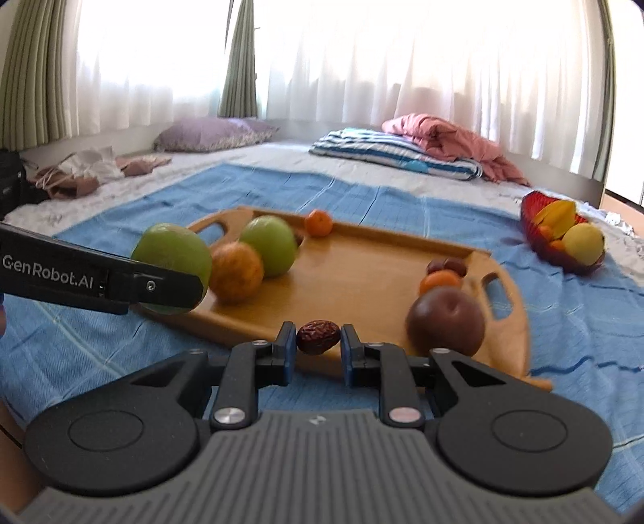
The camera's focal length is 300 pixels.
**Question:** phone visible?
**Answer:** Nope

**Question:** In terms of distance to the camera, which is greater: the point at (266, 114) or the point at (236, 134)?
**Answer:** The point at (266, 114), I'd say.

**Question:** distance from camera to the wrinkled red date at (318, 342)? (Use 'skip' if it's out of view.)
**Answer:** I'd say 13.7 cm.

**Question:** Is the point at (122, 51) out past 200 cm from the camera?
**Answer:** Nope

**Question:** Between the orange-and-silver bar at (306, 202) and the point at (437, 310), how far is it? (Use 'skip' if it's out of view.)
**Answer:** skip

